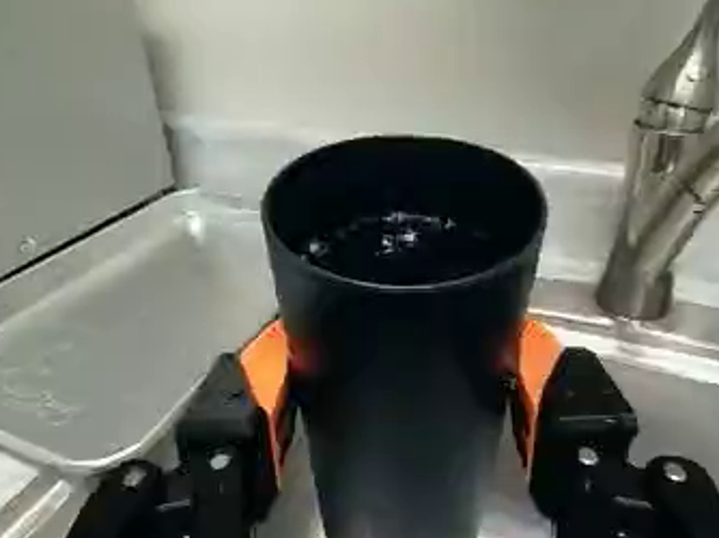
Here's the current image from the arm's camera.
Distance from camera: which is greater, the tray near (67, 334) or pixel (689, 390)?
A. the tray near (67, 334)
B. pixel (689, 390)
A. the tray near (67, 334)
